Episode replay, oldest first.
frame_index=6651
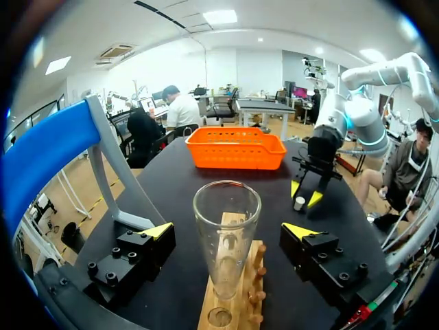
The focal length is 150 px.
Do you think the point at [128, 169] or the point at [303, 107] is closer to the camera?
the point at [128, 169]

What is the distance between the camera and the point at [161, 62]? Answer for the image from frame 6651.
12.9 ft

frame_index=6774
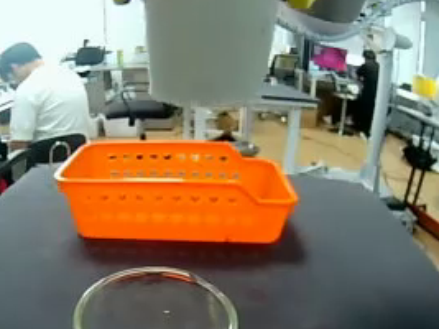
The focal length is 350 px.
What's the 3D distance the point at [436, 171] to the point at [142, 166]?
13.6 ft

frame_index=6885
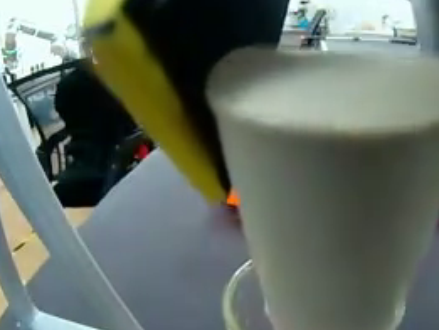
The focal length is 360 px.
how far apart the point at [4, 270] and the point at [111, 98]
3.1 ft

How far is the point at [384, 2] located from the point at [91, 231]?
16.7 ft

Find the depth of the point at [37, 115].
4.1 ft

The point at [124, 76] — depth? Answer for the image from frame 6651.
11.1 ft

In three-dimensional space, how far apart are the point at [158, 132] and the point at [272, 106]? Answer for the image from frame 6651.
4.3 ft

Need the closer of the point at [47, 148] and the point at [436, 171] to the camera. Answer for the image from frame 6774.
the point at [47, 148]

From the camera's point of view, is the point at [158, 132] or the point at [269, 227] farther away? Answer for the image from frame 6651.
the point at [158, 132]

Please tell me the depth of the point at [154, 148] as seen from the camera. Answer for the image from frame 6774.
1.7 ft

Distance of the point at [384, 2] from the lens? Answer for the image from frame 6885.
14.0 ft

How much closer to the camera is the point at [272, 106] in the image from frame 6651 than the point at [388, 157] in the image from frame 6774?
7.2 ft

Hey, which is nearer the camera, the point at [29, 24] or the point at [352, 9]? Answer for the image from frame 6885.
the point at [29, 24]

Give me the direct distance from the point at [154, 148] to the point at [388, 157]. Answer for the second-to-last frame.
12.7 ft

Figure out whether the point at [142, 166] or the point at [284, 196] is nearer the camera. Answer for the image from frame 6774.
the point at [284, 196]

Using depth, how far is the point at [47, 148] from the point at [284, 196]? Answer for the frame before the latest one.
4.7 ft

